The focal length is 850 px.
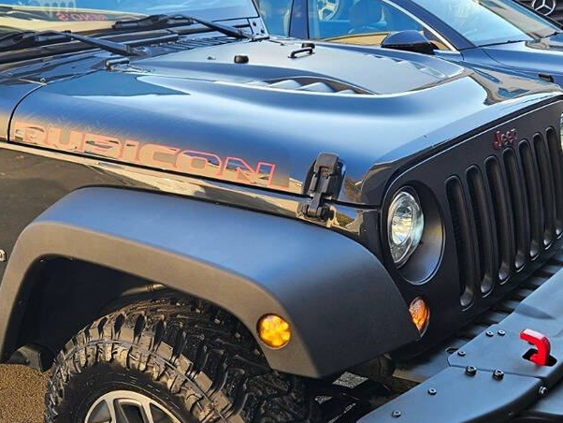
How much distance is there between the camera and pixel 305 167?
2133 millimetres

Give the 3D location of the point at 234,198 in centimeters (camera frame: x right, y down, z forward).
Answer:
(-12, -3, 220)

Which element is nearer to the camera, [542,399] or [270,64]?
[542,399]

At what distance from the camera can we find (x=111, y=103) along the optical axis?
2499 mm

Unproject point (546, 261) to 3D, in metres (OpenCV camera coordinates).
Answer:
(0.85, 0.17, 2.90)

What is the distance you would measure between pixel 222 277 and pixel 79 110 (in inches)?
32.5

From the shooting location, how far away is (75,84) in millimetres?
2688

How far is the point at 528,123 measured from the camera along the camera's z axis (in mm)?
2800

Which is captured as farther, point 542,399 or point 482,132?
point 482,132

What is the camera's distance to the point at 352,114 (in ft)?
7.93

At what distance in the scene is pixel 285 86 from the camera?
105 inches

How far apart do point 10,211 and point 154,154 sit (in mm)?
616

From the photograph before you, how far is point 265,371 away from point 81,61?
1.38 meters

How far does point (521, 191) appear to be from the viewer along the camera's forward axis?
270 cm

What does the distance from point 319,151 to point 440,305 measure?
0.53m

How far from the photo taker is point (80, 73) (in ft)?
9.25

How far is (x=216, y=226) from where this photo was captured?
7.00 feet

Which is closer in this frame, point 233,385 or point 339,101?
point 233,385

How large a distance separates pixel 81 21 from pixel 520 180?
1563 mm

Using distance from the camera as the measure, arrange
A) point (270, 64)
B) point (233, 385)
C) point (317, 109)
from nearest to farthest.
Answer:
point (233, 385) < point (317, 109) < point (270, 64)

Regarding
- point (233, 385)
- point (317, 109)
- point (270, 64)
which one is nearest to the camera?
point (233, 385)

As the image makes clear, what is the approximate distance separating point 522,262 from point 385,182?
77 cm

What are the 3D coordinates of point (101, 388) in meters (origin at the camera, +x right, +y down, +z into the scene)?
(-0.50, 0.49, 2.30)
